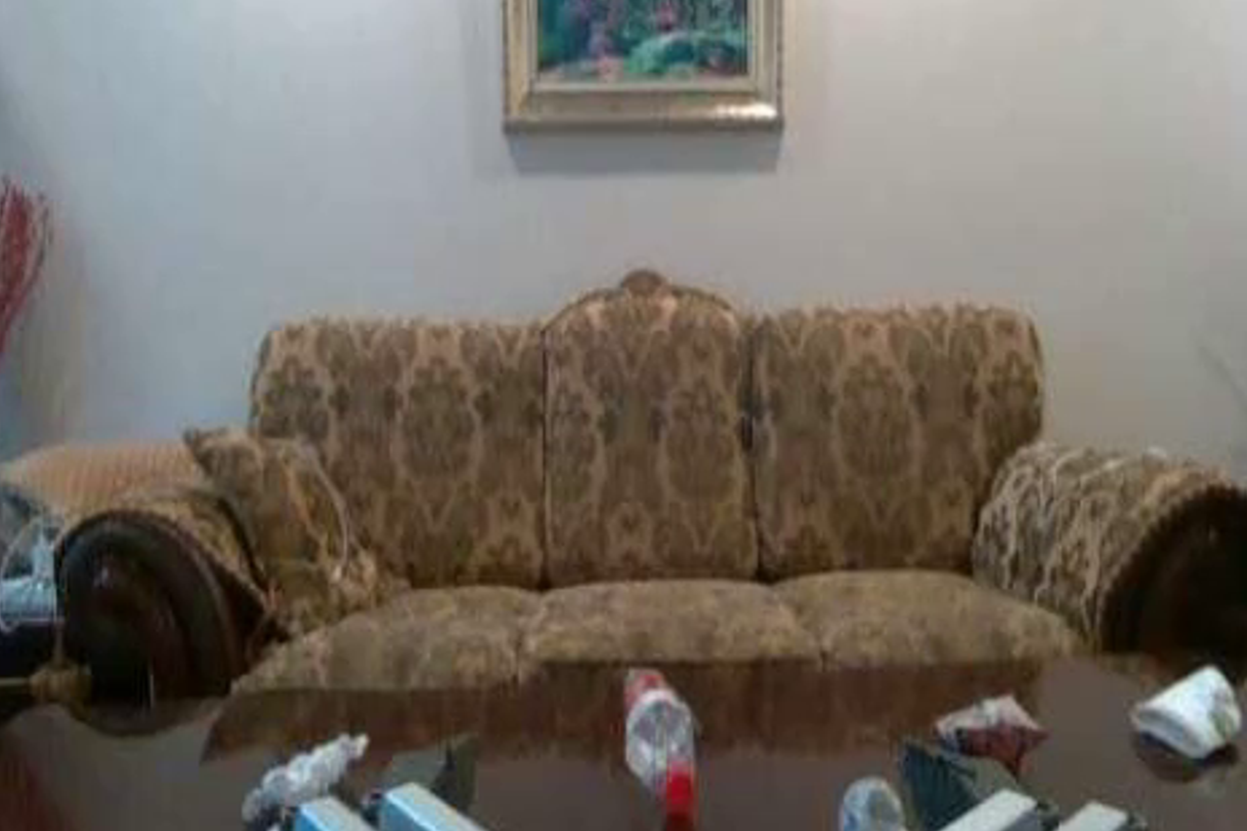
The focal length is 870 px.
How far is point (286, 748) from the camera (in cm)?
103.2
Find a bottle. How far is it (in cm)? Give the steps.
Position in the image: (657, 716)
Edge pixels: (627, 743), (694, 743)
Size in pixels = 694 - 627 = 67 px
Real size ≈ 7.2 cm
Depth = focal length · real size / size in pixels = 870 · 7.2 / 67 = 93.5 cm
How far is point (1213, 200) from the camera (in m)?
2.549
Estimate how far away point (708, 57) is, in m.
2.507
